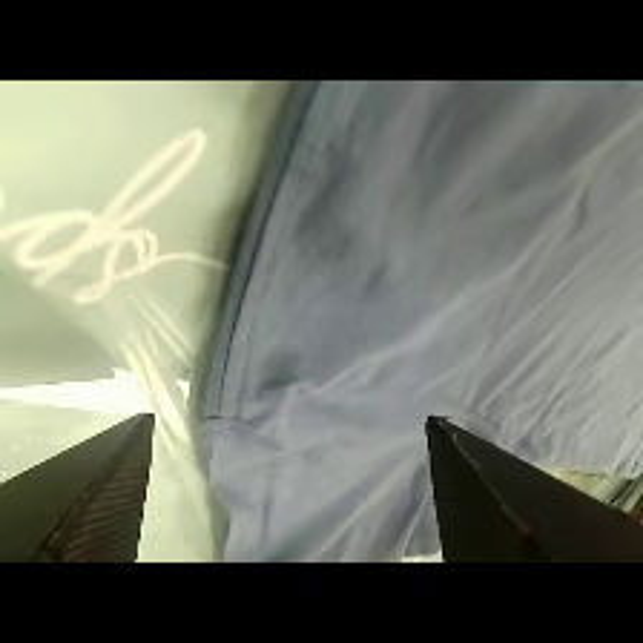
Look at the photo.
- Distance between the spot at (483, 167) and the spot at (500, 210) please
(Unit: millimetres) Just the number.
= 28
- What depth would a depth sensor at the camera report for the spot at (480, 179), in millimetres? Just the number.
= 232
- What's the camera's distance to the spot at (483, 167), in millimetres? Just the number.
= 229
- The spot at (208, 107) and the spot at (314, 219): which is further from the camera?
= spot at (314, 219)
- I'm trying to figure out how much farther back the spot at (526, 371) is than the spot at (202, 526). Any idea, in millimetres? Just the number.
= 113
